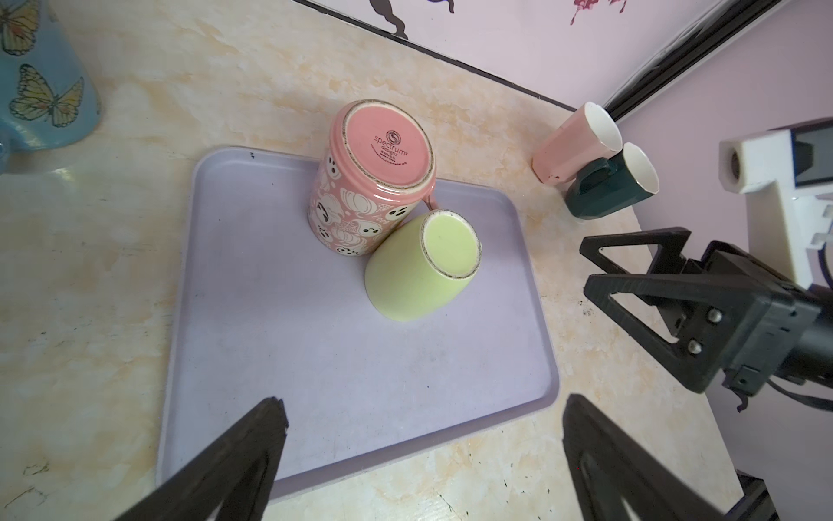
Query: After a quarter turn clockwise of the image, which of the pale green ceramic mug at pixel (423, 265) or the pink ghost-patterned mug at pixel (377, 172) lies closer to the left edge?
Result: The pale green ceramic mug
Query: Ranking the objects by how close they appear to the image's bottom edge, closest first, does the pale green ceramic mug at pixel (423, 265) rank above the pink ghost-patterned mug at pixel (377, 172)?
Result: Yes
